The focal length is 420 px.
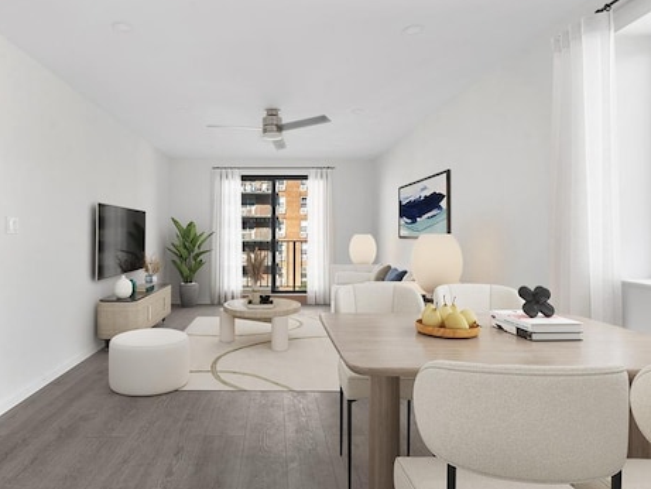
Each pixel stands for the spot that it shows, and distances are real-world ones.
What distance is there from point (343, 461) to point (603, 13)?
8.85 feet

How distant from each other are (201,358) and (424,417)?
3.22 meters

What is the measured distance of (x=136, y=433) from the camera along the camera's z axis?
2.38m

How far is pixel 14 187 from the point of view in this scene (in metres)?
2.70

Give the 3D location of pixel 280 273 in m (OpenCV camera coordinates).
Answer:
(-0.84, 0.52, 7.53)

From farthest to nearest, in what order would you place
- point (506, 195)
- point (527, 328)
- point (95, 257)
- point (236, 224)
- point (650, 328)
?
point (236, 224), point (95, 257), point (506, 195), point (650, 328), point (527, 328)

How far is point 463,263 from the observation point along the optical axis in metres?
4.09

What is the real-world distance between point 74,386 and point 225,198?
4346 millimetres

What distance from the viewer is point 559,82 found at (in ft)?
8.40

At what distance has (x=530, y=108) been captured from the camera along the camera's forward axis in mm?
3047

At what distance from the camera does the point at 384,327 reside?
1.90 meters

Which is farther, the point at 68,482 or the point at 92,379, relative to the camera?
the point at 92,379

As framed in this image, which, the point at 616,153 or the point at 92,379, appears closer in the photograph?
the point at 616,153

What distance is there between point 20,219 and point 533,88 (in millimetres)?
3683

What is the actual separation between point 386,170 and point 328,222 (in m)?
1.33

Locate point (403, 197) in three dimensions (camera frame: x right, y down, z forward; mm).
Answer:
(989, -623, 5659)

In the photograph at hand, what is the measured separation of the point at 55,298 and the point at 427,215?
3.80 m

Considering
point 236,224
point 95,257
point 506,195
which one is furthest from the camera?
point 236,224

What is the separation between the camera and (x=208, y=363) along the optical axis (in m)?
3.69

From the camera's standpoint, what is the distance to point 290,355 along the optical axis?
406 cm

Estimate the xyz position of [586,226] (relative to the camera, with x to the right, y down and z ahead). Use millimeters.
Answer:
(1379, -97, 2428)

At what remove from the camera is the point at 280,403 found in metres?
2.92

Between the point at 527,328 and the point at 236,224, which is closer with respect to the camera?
the point at 527,328
